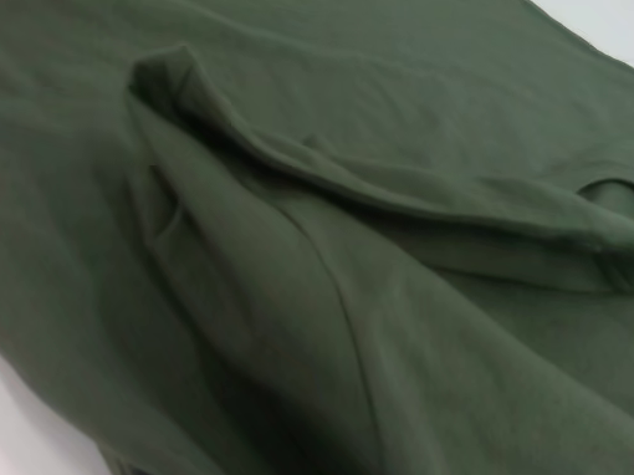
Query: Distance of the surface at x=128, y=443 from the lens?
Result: 0.209 m from the camera.
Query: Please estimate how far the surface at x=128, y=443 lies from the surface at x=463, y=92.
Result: They're about 0.319 m apart.
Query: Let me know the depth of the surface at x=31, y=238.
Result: 0.254 m or so.
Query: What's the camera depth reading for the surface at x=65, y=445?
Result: It's about 0.206 m away.
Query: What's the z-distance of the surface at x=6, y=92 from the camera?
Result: Looks like 0.308 m.
